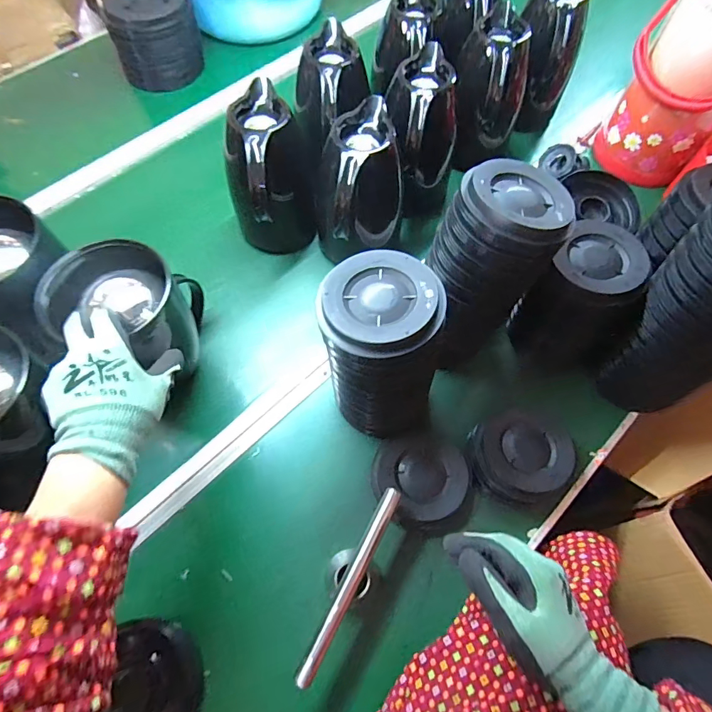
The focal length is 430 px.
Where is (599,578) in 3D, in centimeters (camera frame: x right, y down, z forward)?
(24.7, 22.7, 43.6)

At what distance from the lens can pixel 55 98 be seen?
33.12 inches

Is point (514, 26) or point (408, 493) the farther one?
point (514, 26)

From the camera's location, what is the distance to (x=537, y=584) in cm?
35.2

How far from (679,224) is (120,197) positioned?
0.890 metres

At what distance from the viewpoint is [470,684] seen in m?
0.391

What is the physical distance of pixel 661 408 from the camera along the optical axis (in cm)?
57.6

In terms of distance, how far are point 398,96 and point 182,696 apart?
0.760 metres

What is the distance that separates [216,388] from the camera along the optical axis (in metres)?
0.618

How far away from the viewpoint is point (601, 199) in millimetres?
624

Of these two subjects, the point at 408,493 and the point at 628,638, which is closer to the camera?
the point at 408,493

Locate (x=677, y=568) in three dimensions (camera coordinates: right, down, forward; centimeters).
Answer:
(41.2, 27.3, 55.1)

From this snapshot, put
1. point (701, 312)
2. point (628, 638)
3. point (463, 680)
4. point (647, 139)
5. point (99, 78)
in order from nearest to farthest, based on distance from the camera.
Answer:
point (463, 680) → point (701, 312) → point (628, 638) → point (647, 139) → point (99, 78)

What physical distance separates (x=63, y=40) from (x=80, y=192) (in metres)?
0.666

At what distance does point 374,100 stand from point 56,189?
1.835ft

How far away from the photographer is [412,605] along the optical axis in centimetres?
50.0

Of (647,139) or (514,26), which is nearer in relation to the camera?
(514,26)

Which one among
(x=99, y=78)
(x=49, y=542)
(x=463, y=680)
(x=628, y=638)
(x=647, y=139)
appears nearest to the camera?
(x=49, y=542)

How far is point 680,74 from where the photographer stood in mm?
634

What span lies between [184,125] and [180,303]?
518 millimetres

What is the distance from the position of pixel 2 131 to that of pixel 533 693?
116.0cm

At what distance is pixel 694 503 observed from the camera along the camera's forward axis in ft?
2.767

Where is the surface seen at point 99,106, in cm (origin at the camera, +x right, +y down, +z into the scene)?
(-51.7, -50.2, 88.6)
